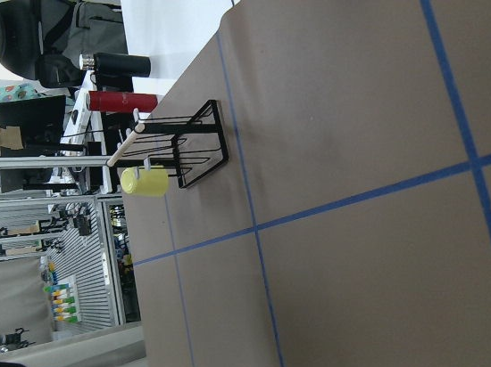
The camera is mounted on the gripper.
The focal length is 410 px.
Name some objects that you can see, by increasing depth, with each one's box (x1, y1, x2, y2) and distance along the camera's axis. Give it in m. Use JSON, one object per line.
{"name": "yellow mug", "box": [121, 167, 169, 197], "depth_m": 0.898}
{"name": "black metal rack", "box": [114, 100, 229, 188], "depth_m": 0.943}
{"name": "red bottle", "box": [89, 91, 158, 113], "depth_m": 1.293}
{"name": "black bottle", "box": [79, 53, 151, 77], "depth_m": 1.360}

